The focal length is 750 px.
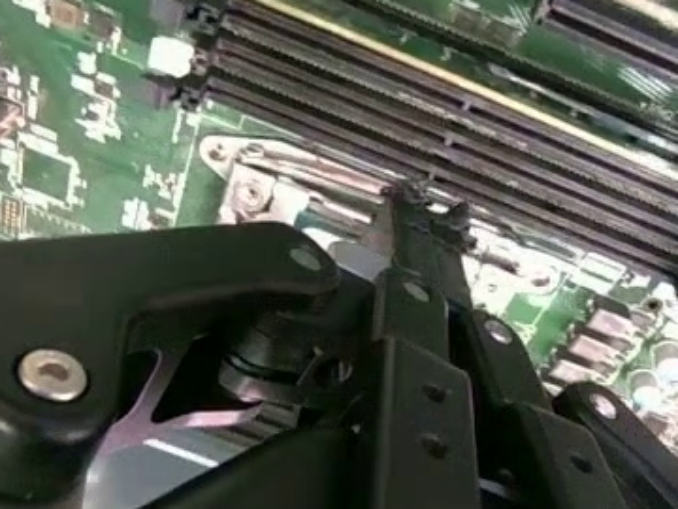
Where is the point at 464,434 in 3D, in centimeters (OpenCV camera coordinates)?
(1.4, 2.1, 8.5)

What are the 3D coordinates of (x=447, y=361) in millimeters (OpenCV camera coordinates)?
(15, 15, 106)

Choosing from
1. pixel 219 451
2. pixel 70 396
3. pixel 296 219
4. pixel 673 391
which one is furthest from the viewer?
pixel 219 451

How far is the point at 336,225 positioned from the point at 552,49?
0.070 metres

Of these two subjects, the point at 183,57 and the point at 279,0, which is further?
the point at 183,57

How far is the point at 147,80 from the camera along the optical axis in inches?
6.76

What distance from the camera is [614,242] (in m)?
0.190

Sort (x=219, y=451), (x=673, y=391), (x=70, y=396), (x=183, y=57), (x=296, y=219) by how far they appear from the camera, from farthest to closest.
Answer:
(x=219, y=451) > (x=673, y=391) > (x=296, y=219) > (x=183, y=57) > (x=70, y=396)

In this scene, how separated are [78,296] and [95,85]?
0.127m

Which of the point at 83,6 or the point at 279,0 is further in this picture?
the point at 83,6

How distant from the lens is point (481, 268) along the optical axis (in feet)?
0.660

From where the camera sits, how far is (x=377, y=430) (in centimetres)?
8.0

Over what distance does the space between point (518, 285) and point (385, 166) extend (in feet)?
0.167

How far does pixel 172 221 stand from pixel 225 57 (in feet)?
0.187

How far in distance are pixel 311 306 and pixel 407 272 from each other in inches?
0.97

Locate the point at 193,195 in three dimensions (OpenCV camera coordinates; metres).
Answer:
(-0.041, -0.016, 0.210)

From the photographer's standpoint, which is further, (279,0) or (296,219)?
(296,219)

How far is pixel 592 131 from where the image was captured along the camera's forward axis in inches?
5.82

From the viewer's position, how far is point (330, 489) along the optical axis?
7.8 cm

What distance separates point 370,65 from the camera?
177mm

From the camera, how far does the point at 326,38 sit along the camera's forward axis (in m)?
0.174

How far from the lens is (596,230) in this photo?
0.190m

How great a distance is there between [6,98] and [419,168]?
0.367 ft
